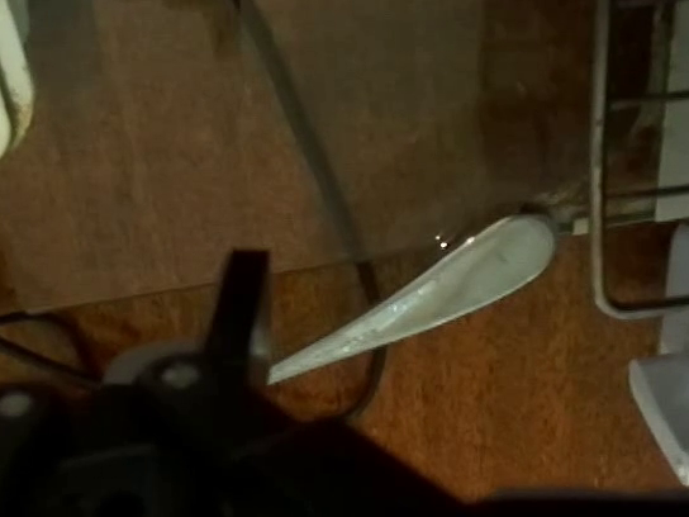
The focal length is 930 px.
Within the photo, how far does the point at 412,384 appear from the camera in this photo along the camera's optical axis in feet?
1.012

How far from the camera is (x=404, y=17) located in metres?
0.234

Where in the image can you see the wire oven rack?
(603, 42)

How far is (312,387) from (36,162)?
0.373 ft

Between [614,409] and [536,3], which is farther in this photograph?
[614,409]

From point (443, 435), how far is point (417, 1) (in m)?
0.156

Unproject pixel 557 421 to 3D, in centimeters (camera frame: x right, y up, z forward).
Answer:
(7.3, -5.5, 32.3)

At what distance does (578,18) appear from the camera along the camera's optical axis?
0.780ft

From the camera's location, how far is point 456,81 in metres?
0.245

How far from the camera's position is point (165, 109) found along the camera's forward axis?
244mm

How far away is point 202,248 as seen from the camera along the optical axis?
10.64 inches

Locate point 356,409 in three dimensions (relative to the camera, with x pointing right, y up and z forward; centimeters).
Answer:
(0.4, -4.9, 31.0)

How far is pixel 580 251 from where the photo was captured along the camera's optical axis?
0.284m

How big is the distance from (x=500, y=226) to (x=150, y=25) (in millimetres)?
111

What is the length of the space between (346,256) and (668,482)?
6.31 inches

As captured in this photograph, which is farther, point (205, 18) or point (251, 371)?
point (205, 18)

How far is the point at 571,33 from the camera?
9.45 inches

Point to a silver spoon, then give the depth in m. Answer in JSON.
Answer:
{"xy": [435, 298], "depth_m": 0.270}

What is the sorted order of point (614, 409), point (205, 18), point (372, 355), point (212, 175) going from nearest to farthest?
point (205, 18) < point (212, 175) < point (372, 355) < point (614, 409)

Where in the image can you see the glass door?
(336, 145)
